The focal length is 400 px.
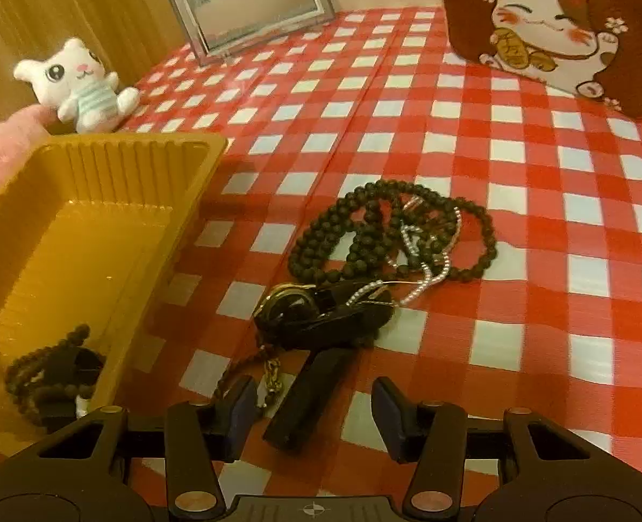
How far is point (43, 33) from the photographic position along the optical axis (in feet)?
1.426

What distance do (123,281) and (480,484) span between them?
285mm

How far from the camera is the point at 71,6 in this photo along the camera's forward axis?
46.2cm

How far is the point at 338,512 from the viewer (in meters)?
0.052

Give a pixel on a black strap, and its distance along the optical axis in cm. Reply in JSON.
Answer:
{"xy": [308, 395], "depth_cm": 19.0}

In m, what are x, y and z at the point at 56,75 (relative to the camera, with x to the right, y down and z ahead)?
(-0.358, -0.262, 0.418)

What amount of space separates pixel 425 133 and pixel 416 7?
0.363 meters

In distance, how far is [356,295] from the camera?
0.214 m

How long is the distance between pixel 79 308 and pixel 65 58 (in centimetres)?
39.6

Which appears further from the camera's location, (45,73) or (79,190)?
(45,73)

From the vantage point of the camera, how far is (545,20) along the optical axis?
27.6 centimetres

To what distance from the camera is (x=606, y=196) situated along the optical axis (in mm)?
230

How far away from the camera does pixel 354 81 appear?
406 millimetres

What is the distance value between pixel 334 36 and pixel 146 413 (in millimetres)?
523

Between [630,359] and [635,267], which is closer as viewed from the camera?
[630,359]

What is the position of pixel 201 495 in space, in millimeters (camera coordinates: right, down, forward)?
(-19, 37, 55)

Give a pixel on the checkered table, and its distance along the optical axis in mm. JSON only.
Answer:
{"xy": [583, 218], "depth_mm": 225}

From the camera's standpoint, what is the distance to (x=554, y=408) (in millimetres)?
164

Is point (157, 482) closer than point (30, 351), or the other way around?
point (157, 482)
